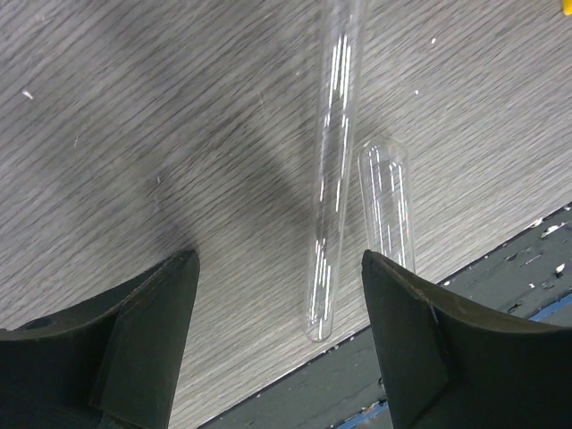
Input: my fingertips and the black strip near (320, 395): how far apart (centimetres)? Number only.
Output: 10.4
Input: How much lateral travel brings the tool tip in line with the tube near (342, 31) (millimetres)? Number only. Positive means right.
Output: 24
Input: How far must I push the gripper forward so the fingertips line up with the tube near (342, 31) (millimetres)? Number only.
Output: 48
